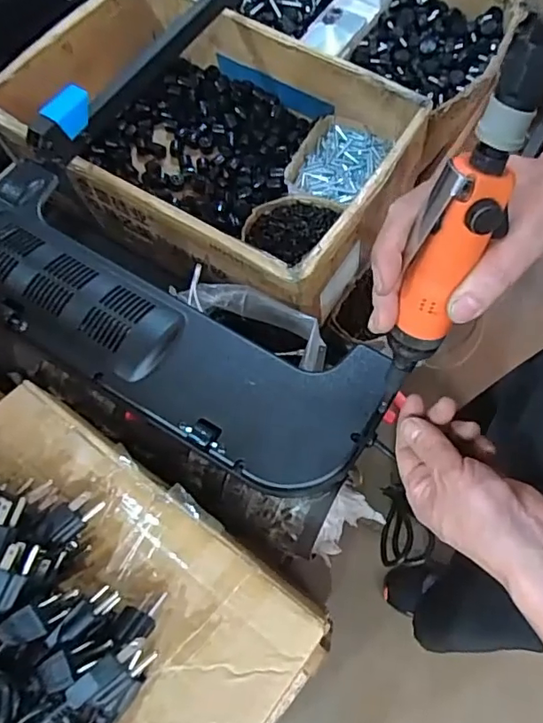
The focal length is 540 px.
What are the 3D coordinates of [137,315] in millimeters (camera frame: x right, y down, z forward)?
(-123, -42, 545)

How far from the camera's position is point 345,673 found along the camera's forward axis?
1170mm

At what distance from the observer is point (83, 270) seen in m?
0.572

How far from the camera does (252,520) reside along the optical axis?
1.715 ft

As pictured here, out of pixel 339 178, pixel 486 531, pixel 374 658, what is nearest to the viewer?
pixel 486 531

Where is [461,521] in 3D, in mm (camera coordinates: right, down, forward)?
(142, 118, 374)

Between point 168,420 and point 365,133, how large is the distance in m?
0.553

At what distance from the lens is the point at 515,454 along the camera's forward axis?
0.496 meters

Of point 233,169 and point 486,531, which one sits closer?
point 486,531

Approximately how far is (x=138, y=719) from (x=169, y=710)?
0.022m

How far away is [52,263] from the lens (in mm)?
577

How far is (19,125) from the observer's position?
0.743 meters

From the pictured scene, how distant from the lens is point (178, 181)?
35.16 inches

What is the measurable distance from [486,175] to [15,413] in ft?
1.398

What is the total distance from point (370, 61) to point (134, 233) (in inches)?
19.79

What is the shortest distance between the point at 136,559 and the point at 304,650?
15.1cm

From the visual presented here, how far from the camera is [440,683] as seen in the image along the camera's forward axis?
1143 mm

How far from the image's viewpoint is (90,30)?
869 millimetres

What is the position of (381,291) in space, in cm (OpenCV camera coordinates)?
(7.0, -4.2, 32.0)

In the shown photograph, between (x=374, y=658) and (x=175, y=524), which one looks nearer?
(x=175, y=524)

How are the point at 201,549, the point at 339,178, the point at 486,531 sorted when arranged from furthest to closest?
the point at 339,178
the point at 201,549
the point at 486,531

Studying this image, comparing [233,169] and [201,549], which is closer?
[201,549]

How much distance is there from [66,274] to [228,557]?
325 millimetres
